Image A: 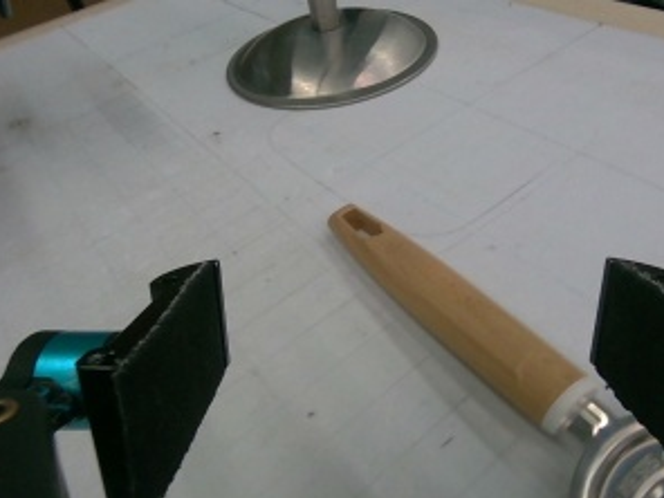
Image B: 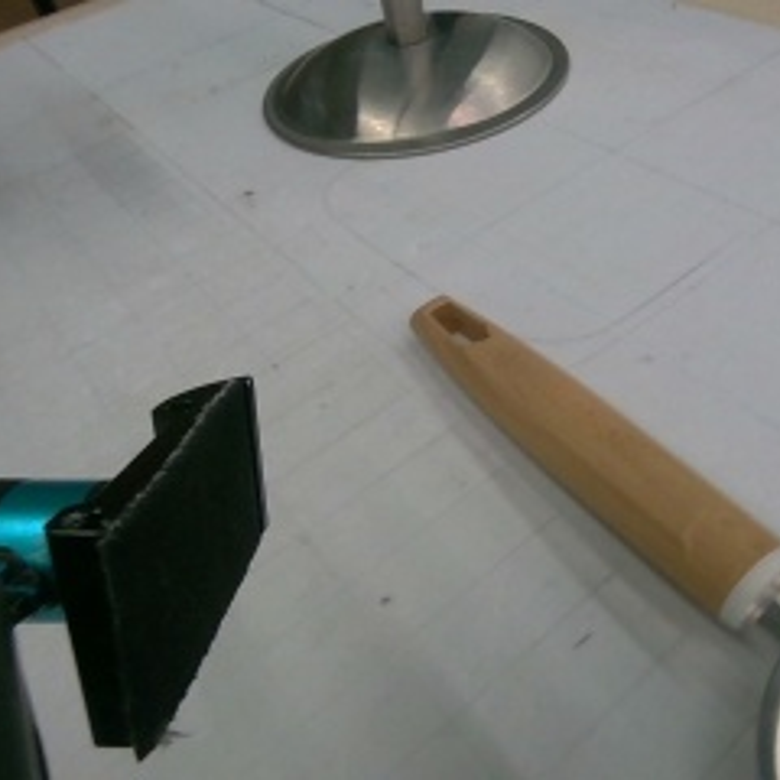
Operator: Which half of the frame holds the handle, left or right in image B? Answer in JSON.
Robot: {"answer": "right"}
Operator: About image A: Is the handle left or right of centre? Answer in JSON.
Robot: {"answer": "right"}
